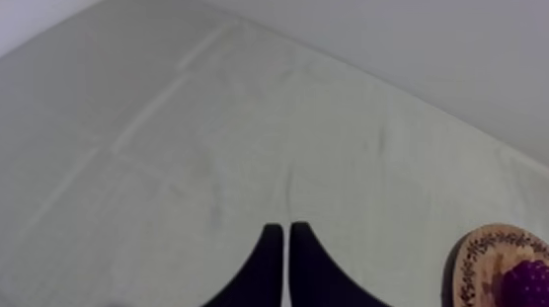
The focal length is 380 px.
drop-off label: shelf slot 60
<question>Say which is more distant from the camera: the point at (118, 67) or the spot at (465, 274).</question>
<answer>It would be the point at (118, 67).</answer>
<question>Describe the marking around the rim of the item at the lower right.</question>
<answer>dark floral or leafy pattern</answer>
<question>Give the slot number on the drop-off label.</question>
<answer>slot 60</answer>
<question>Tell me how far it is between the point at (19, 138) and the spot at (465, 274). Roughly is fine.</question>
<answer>Close to 50 cm.</answer>
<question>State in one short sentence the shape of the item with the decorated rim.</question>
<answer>It looks round.</answer>
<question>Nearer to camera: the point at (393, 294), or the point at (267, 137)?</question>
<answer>The point at (393, 294) is nearer.</answer>
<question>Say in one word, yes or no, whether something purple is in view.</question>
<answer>Yes</answer>
